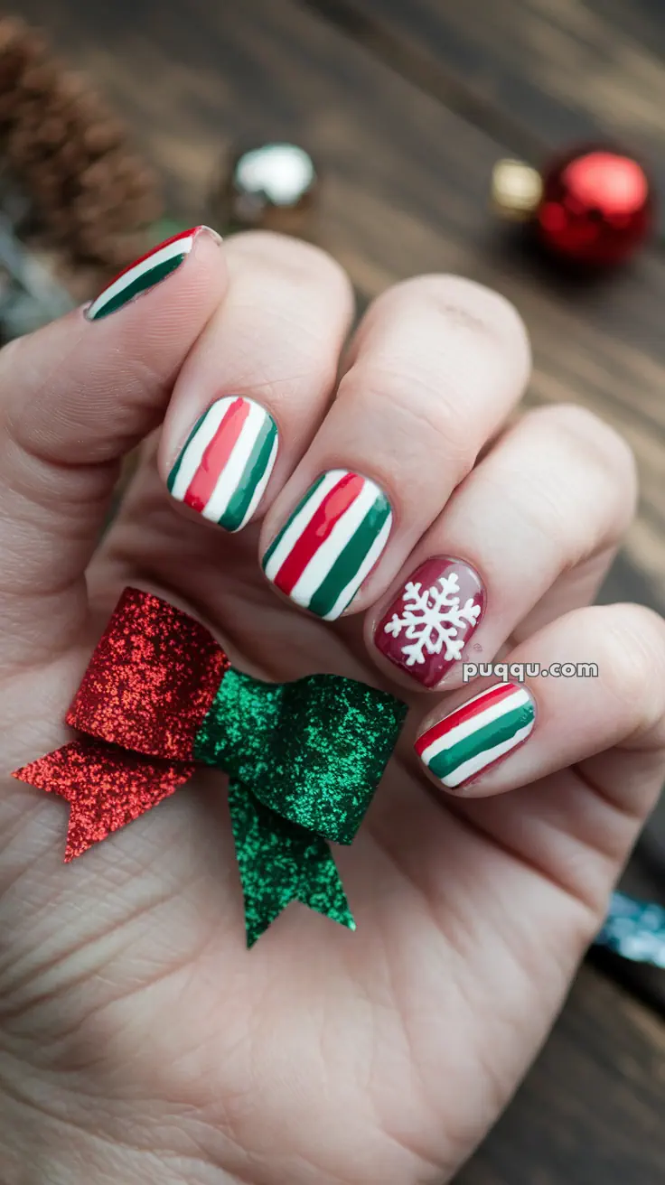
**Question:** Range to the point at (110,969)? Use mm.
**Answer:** About 187 millimetres.

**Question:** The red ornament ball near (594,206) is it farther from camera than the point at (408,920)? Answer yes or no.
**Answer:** Yes.

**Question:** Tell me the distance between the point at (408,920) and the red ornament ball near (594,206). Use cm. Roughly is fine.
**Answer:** About 12 centimetres.

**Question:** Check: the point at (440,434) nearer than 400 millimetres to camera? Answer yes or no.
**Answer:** Yes.

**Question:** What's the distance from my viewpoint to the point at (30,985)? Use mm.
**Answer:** About 186 millimetres.

